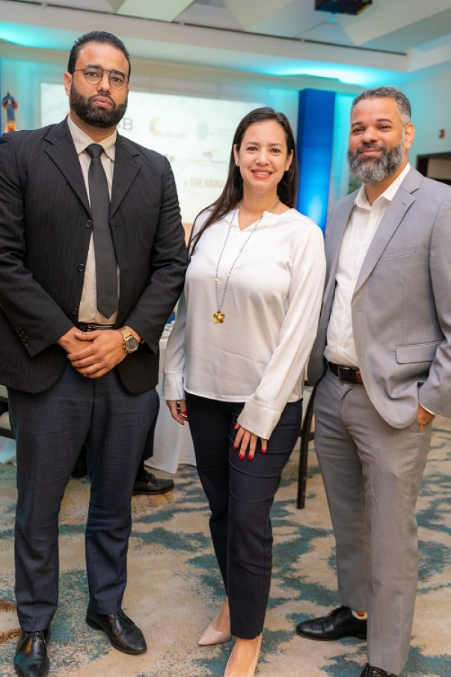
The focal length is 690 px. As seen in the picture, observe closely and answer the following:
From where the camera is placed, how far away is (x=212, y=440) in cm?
210

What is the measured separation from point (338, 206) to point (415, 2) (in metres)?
7.27

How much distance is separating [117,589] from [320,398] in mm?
938

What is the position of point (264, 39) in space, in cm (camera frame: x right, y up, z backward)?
(58, 446, -1030)

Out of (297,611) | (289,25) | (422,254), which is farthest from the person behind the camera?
(289,25)

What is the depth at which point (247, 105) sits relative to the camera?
12.1 meters

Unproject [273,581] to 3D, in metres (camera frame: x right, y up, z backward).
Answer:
(0.19, -0.98, -2.77)

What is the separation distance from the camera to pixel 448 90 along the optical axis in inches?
426

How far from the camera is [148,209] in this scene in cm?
209

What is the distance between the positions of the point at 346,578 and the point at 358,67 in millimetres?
10102

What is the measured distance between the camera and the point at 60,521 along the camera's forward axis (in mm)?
3162

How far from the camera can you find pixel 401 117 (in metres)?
1.97

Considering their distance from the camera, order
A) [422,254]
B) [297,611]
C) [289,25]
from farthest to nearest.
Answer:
1. [289,25]
2. [297,611]
3. [422,254]

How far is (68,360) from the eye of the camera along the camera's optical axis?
2.02 m

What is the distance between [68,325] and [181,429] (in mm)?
1889

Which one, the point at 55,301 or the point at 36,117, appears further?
the point at 36,117

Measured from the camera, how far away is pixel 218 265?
2019 millimetres

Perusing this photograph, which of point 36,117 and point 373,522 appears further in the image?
point 36,117

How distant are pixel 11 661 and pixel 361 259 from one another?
5.45 feet

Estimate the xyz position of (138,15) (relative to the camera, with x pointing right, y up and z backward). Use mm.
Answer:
(-1147, 4266, -9104)

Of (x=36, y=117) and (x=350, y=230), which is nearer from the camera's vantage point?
(x=350, y=230)

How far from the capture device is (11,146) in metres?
1.95

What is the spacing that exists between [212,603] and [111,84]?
6.05 feet
